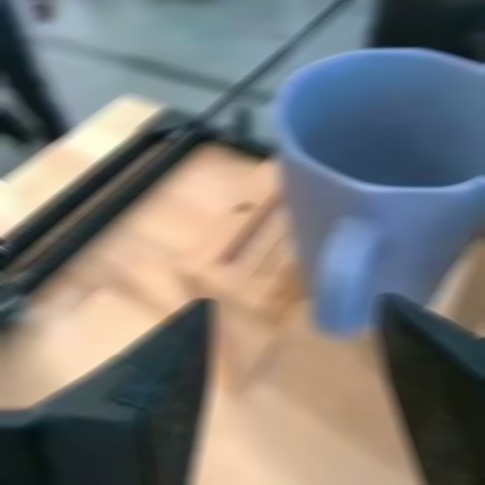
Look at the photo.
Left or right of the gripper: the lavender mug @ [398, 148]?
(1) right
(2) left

1

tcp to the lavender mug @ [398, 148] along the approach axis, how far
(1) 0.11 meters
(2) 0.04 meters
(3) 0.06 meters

1

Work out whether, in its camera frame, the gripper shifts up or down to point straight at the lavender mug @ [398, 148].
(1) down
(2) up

2

